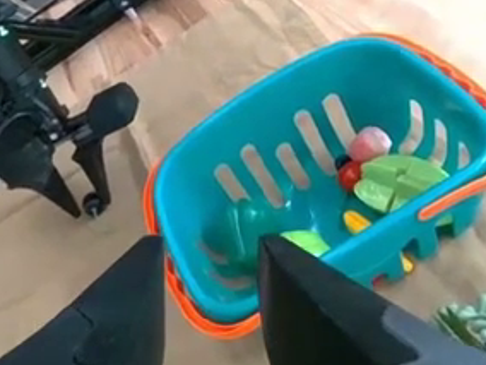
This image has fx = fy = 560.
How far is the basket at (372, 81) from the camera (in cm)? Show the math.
Real size: about 16.9 cm
Opposite edges: (275, 73), (379, 280)
Size in the image = sqrt((379 - 275)^2 + (280 - 73)^2) = 232 px
Depth = focal length * real size / size in the image = 560 * 16.9 / 232 = 40.8 cm
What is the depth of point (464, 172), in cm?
31.7
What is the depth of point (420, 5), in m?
0.546
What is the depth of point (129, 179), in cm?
59.3
